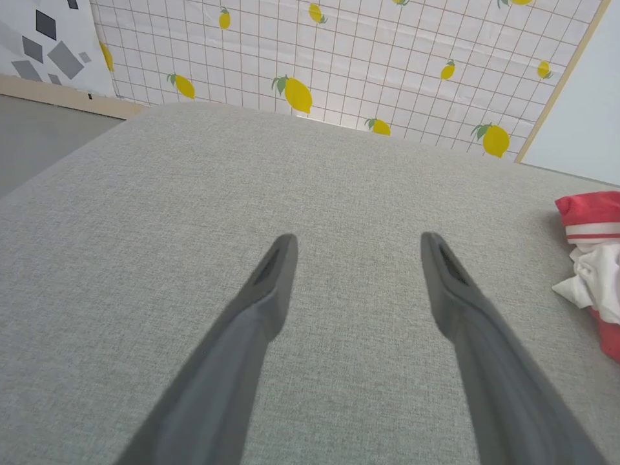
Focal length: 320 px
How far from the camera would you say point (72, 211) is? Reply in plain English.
25.6 centimetres from the camera.

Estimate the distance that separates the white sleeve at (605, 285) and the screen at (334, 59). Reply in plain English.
Straight line: 80.4 centimetres.

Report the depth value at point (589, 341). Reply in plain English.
19.3 centimetres.

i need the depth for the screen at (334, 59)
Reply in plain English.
I'd estimate 80.6 centimetres.

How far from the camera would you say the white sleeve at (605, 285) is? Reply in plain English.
Close to 18.7 centimetres.

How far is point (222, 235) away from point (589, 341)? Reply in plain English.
That's roughly 27.0 centimetres.

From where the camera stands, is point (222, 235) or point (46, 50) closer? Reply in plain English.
It looks like point (222, 235) is nearer.

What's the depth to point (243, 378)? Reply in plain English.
The camera is 6.8 centimetres from point (243, 378).

